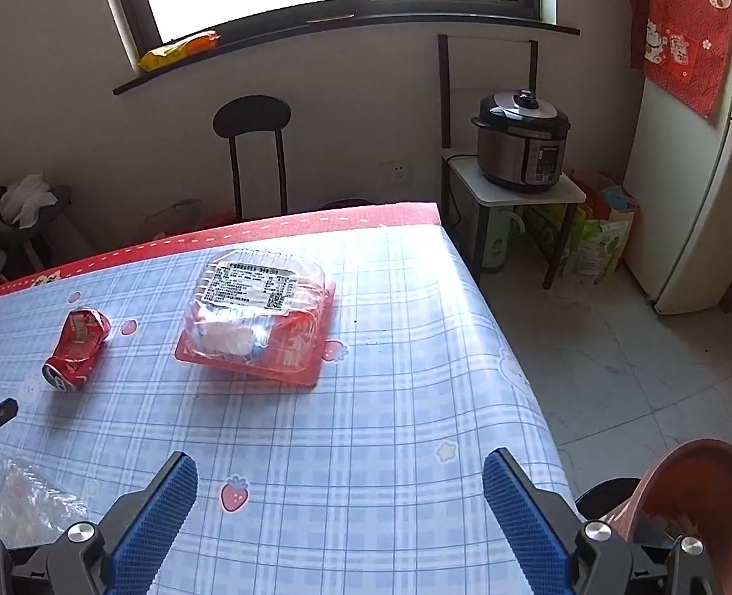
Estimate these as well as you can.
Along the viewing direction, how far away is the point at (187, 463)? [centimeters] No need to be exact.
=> 10 centimeters
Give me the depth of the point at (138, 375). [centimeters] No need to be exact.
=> 36 centimeters
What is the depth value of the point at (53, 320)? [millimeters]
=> 450 millimeters
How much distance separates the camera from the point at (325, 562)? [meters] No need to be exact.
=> 0.22 meters
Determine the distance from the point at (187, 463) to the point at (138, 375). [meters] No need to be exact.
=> 0.33 meters
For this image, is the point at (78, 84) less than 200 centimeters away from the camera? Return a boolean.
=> true
